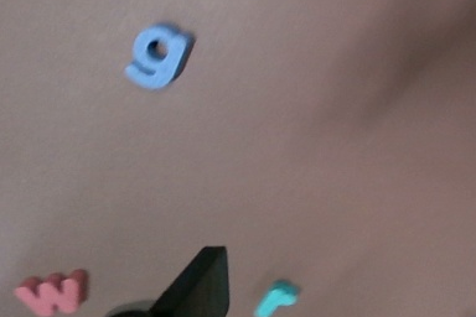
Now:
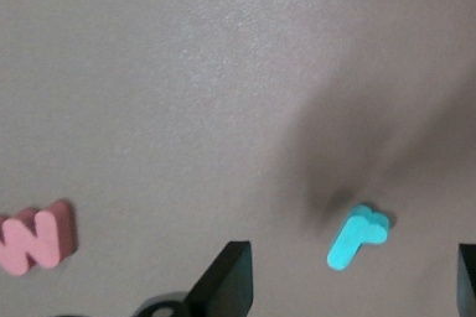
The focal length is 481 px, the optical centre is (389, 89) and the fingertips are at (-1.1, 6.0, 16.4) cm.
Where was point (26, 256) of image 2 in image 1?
[53, 306]
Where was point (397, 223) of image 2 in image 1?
[302, 292]
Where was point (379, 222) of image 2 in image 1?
[291, 292]
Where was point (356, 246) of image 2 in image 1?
[274, 306]
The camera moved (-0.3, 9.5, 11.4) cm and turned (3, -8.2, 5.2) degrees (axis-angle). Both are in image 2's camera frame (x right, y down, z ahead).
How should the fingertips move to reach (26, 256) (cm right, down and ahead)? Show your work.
In image 1: (53, 306)
Lens distortion: small
With the camera's turn undone = (53, 306) rotated by (-3, 8.2, -5.2) degrees = (160, 343)
Disparity in x = 160 - 26 = 134 px
Pixels from centre = 160 - 389 = -229 px
Depth = (focal length * move right - pixels from centre * move ahead) / disparity = (481 * (-0.3) - (-229) * 11.4) / 134 = (-144.3 - (-2610.6)) / 134 = 2466.3 / 134 = 18.4 cm
Right of the camera: about -14.1 cm
Down from the camera: about 6.5 cm
From the fingertips = (right, down, depth) - fingertips = (-14.1, 6.5, 18.4) - (-1.1, 6.0, 16.4) = (-13.0, 0.5, 2.0) cm
Is that point where the fingertips would close? no
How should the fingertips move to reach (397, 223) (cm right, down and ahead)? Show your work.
In image 1: (302, 292)
Lens distortion: small
With the camera's turn undone = (302, 292) rotated by (-3, 8.2, -5.2) degrees = (390, 324)
Disparity in y = 324 - 223 = 101 px
Pixels from centre = 324 - 89 = 235 px
Depth = (focal length * move down - pixels from centre * move ahead) / disparity = (481 * 9.5 - 235 * 11.4) / 101 = (4569.5 - 2679) / 101 = 1890.5 / 101 = 18.7 cm
Right of the camera = (x - centre x) * depth / focal length = (397 - 389) * 18.7 / 481 = 0.3 cm
Down from the camera = (y - centre y) * depth / focal length = (223 - 89) * 18.7 / 481 = 5.2 cm
From the fingertips = (right, down, depth) - fingertips = (0.3, 5.2, 18.7) - (-1.1, 6.0, 16.4) = (1.4, -0.8, 2.3) cm
Is that point where the fingertips would close? no
